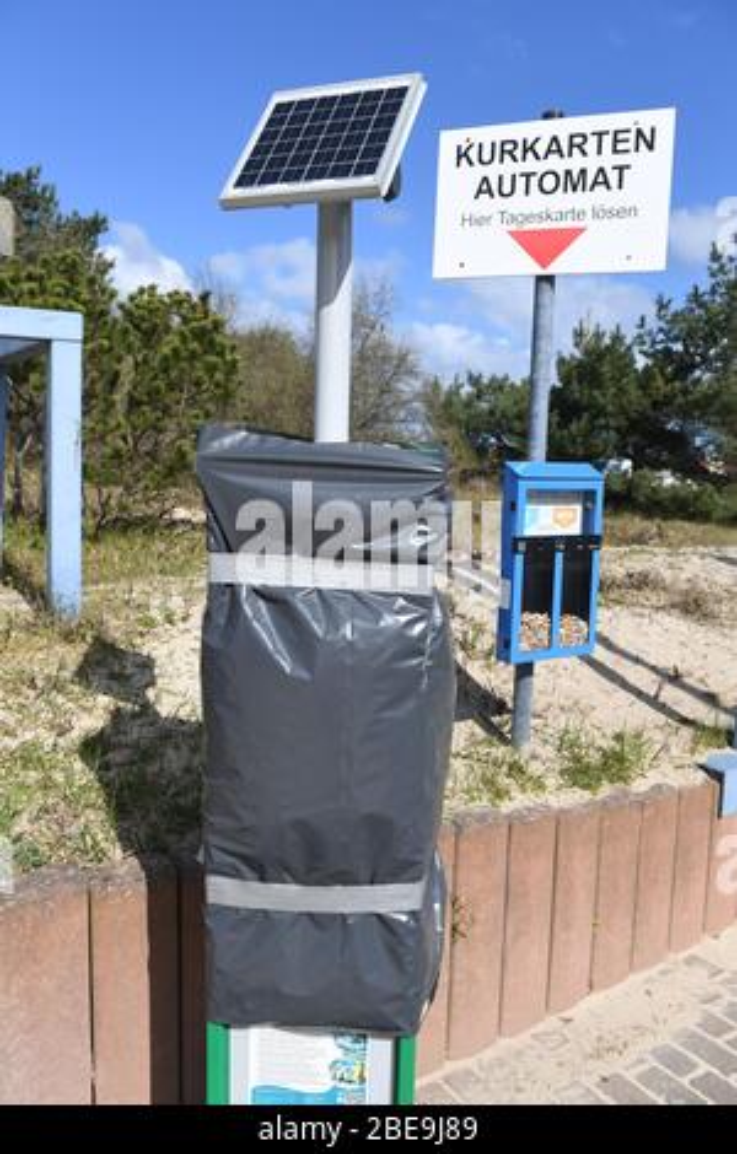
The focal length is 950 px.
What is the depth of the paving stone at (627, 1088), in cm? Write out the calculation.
Edges: (605, 1099), (658, 1102)
Actual span: about 14.4 cm
Apparent span = sqrt((658 - 605)^2 + (1102 - 1099)^2) = 53 px
Distance from the camera = focal length * actual span / apparent span = 950 * 14.4 / 53 = 258.1 cm
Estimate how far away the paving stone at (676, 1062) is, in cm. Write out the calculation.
Edges: (659, 1048), (692, 1073)
Actual span: about 11.7 cm
Apparent span = sqrt((692 - 659)^2 + (1073 - 1048)^2) = 41 px
Distance from the camera = focal length * actual span / apparent span = 950 * 11.7 / 41 = 271.1 cm
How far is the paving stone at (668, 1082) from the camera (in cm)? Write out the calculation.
Edges: (638, 1079), (706, 1101)
Actual span: about 19.6 cm
Apparent span = sqrt((706 - 638)^2 + (1101 - 1079)^2) = 71 px
Distance from the camera = focal length * actual span / apparent span = 950 * 19.6 / 71 = 262.3 cm
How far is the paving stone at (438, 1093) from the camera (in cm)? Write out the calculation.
Edges: (417, 1097), (459, 1098)
Actual span: about 11.2 cm
Apparent span = sqrt((459 - 417)^2 + (1098 - 1097)^2) = 42 px
Distance from the camera = focal length * actual span / apparent span = 950 * 11.2 / 42 = 253.3 cm
